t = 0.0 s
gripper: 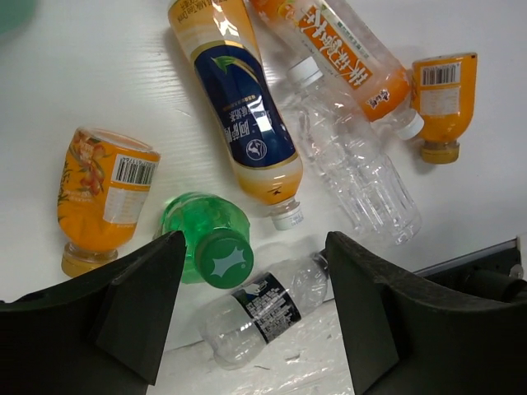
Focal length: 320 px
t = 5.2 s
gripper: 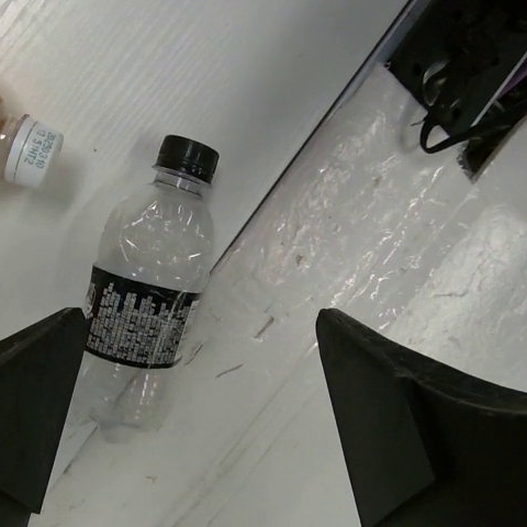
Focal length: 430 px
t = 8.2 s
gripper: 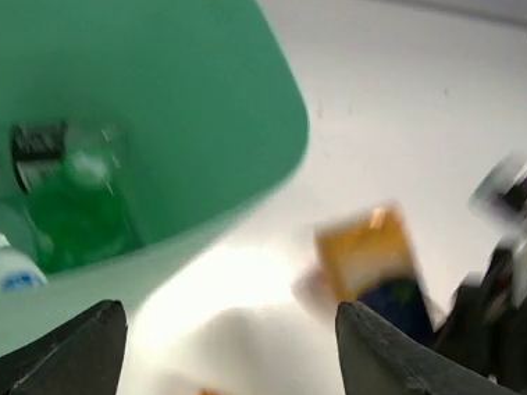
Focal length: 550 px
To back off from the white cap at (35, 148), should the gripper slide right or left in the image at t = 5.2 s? right
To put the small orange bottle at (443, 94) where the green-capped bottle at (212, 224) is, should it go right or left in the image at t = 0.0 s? left
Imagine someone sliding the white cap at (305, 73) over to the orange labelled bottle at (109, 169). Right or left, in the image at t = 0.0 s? left
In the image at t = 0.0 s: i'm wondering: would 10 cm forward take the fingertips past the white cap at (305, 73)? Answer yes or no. no
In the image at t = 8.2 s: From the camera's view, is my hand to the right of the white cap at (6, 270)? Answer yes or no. yes
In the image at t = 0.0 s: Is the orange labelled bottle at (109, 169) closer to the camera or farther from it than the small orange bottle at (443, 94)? closer
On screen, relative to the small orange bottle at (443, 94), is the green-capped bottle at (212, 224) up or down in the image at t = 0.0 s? down
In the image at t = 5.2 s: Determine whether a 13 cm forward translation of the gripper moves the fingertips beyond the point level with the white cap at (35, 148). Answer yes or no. yes
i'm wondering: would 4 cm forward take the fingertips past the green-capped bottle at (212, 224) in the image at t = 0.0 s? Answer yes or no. no
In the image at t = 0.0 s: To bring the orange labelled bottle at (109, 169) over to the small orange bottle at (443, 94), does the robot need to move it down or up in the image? up
